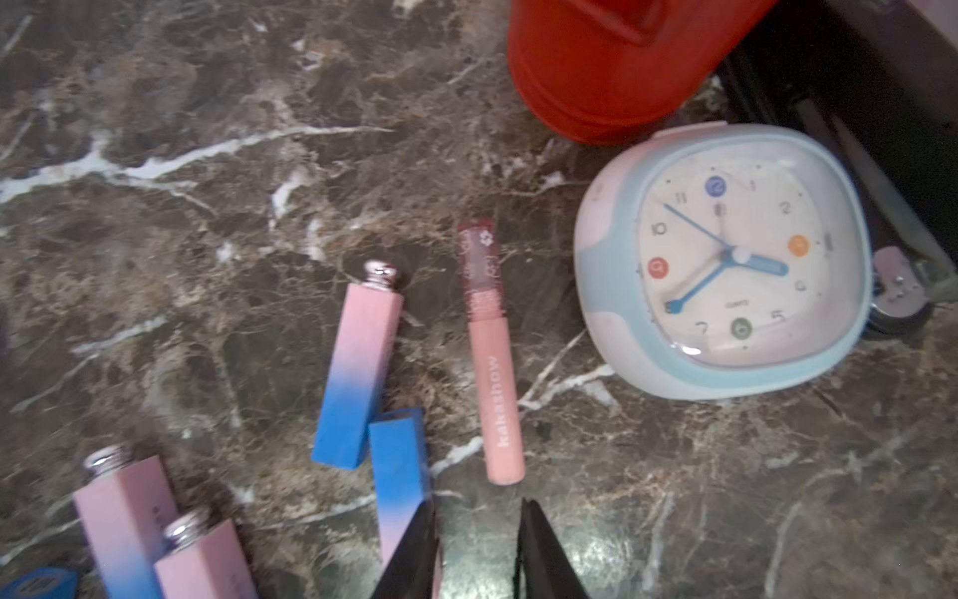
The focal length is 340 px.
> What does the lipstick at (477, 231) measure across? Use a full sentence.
The width of the lipstick at (477, 231) is 16 mm.
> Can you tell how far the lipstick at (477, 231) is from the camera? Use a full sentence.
From where the picture was taken, the lipstick at (477, 231) is about 150 mm away.
